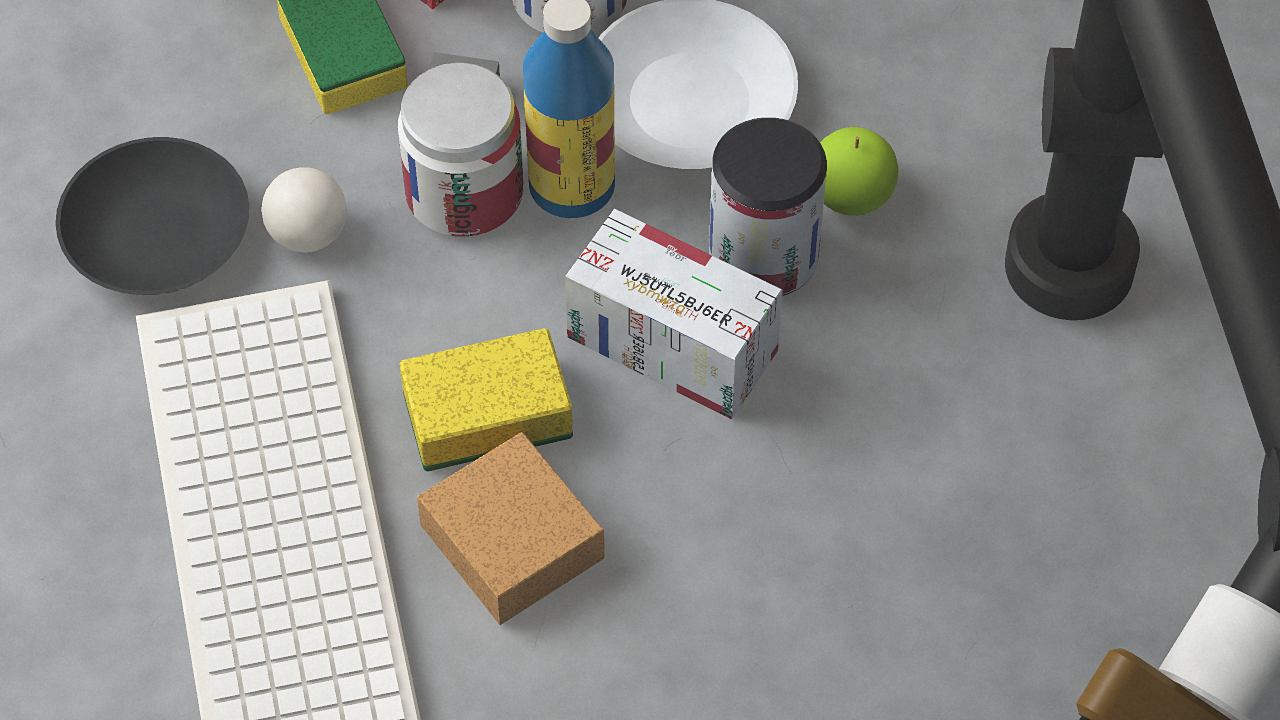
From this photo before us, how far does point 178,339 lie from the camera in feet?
6.36

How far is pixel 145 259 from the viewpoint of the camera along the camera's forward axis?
78.13 inches

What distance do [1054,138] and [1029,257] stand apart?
154mm

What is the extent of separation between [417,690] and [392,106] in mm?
452

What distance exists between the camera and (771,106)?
6.700ft

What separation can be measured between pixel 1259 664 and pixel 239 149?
81.9cm

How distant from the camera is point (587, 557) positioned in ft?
6.07

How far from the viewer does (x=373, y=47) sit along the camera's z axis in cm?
204.6

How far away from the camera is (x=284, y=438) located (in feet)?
6.21

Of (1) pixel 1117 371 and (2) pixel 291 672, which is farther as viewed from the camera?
(1) pixel 1117 371

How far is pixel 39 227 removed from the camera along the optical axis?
6.572 ft

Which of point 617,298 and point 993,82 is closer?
point 617,298

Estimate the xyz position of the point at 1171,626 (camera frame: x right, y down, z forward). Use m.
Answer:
(0.332, 0.166, 1.842)

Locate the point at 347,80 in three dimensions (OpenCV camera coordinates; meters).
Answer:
(-0.201, -0.192, 2.031)

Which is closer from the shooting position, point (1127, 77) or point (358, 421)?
point (1127, 77)

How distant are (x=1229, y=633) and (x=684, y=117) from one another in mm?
624

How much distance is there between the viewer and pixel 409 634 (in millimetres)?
1838
